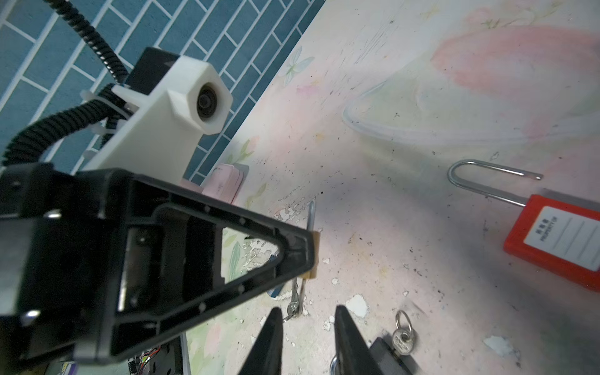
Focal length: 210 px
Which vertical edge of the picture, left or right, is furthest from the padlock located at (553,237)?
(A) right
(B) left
(B)
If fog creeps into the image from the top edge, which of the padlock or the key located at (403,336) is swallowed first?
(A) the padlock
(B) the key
(A)
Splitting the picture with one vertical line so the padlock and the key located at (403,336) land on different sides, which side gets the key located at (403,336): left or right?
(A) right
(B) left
(B)
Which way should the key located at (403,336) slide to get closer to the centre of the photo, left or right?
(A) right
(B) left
(B)
